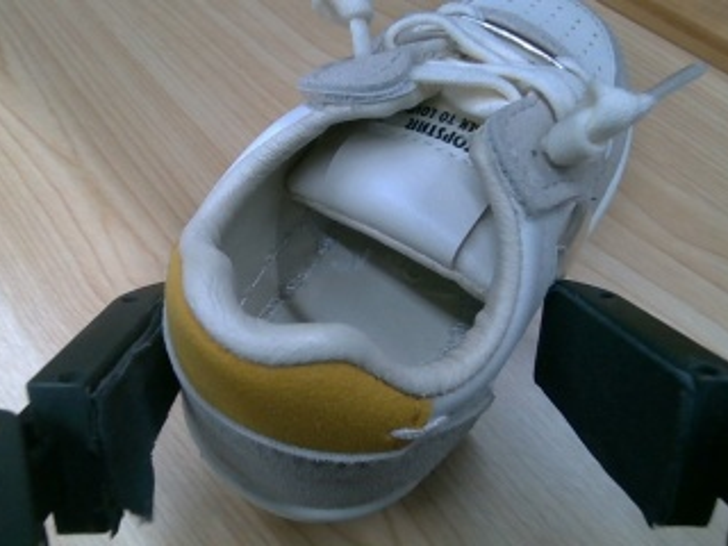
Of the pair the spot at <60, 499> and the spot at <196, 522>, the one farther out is the spot at <196, 522>.
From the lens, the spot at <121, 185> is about 0.145 m away.
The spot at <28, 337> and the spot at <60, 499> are 0.081 m apart.
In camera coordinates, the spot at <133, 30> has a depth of 0.174 m.
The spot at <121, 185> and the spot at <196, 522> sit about 0.098 m from each other.
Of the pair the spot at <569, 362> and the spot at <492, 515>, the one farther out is the spot at <492, 515>.
